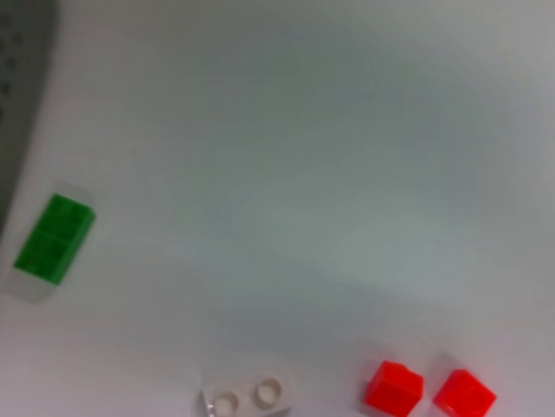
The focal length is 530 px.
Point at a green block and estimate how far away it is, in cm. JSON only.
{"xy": [50, 248], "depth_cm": 20.1}
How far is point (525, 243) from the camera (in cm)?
22.1
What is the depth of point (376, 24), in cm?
25.0
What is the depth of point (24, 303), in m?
0.205
